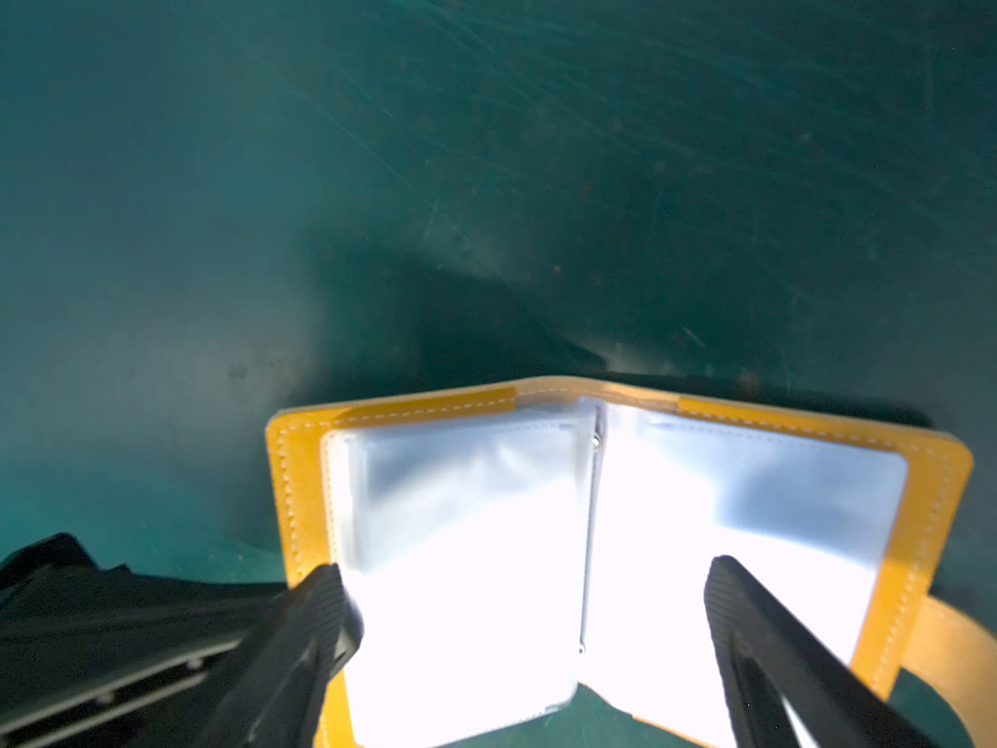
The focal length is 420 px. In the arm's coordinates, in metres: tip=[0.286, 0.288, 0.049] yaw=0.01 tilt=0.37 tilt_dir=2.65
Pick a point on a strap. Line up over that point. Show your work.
Strap: pixel (956, 656)
Where the gripper would land: (525, 531)
Offset right in the picture ≈ 0.105 m
Offset up in the picture ≈ -0.025 m
Picture right, in the arm's axes = (cos(yaw), sin(yaw)) = (cos(0.01), sin(0.01)) = (1.000, 0.010)
Picture up, in the arm's axes = (-sin(yaw), cos(yaw)) = (-0.010, 1.000)
Move = offset right * picture right + offset up * picture up = 0.105 * (1.000, 0.010) + (-0.025) * (-0.010, 1.000) = (0.105, -0.024) m
New position = tip + move = (0.286, 0.288) + (0.105, -0.024) = (0.391, 0.264) m
Distance to move = sqrt(0.105^2 + (-0.024)^2) = 0.108 m
Lined up before the move (within 0.02 m)? 0.108 >= 0.02, so no
